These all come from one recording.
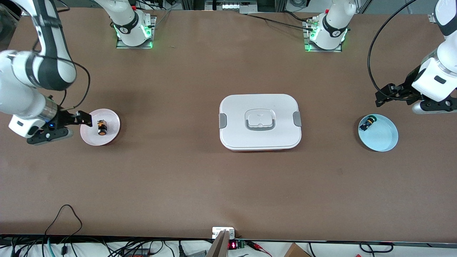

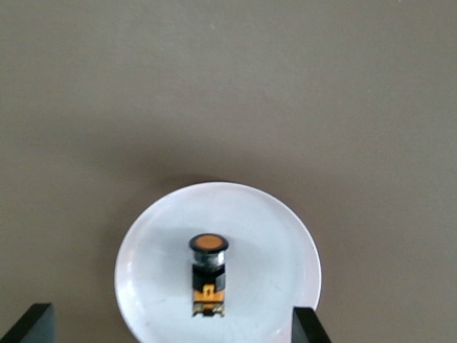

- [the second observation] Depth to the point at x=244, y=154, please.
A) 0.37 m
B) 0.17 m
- A)
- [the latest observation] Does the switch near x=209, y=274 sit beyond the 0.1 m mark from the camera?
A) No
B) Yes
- B)
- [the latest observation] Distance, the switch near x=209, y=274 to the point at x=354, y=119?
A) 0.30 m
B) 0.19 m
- B)
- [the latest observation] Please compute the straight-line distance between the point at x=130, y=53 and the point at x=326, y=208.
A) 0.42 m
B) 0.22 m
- B)
